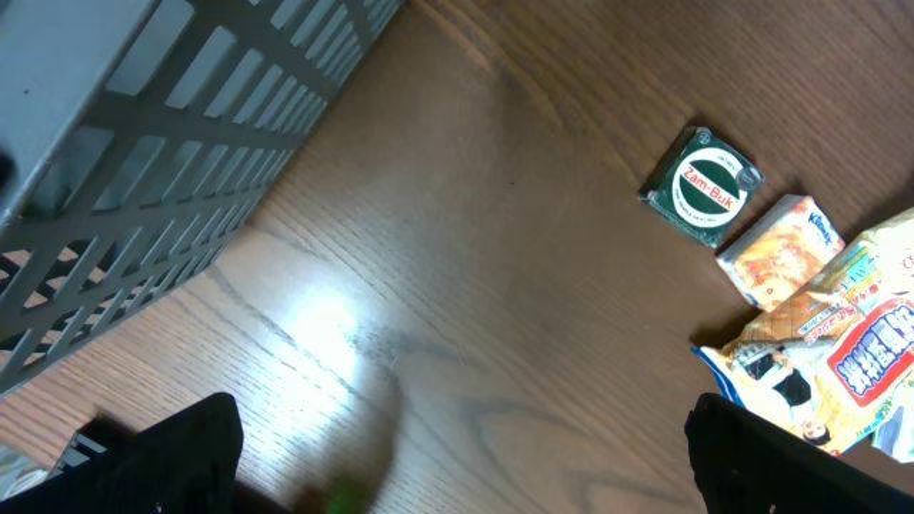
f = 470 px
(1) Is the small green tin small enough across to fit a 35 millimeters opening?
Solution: no
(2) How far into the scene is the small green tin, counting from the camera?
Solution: 325 millimeters
